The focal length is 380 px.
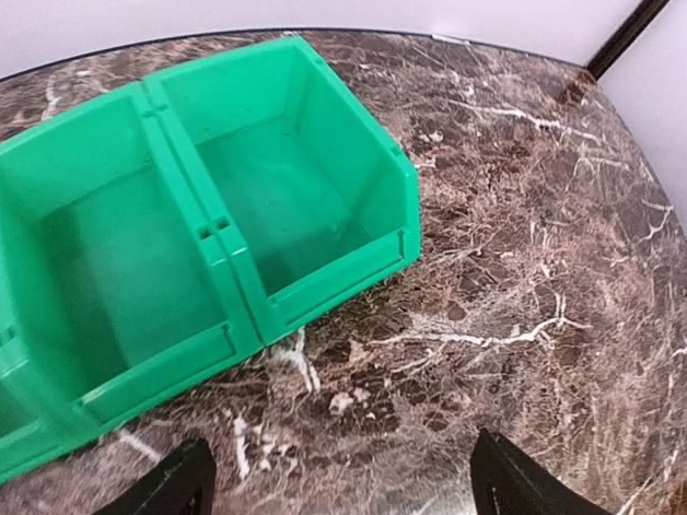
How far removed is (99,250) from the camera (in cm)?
22.6

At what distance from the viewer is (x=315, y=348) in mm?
242

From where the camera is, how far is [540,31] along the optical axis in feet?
1.584

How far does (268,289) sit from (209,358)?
0.233 feet

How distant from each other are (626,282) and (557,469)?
229mm

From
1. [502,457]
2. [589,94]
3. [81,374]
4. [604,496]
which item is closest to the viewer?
[502,457]

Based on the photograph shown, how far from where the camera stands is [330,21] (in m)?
0.408

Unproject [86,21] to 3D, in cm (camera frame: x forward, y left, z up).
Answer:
(28.0, 27.2, 25.4)

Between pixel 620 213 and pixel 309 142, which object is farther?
pixel 620 213

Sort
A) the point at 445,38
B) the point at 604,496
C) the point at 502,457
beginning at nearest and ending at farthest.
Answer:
the point at 502,457, the point at 604,496, the point at 445,38

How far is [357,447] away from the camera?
0.222 metres

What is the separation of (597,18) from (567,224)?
45.6 cm

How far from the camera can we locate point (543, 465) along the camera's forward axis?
0.243 meters

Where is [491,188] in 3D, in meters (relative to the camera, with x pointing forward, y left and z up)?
(0.337, -0.142, 0.066)

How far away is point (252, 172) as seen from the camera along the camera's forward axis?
279 mm

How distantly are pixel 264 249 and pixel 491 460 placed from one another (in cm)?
20.6

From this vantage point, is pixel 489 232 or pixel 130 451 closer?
pixel 130 451

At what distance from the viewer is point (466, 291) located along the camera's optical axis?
0.286m

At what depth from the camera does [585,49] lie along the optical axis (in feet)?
1.766

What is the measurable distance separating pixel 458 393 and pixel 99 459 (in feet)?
0.825

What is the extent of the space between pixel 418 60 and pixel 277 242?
0.944 feet

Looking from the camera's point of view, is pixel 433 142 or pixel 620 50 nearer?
pixel 433 142

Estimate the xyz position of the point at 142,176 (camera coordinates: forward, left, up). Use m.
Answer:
(0.254, 0.153, 0.062)
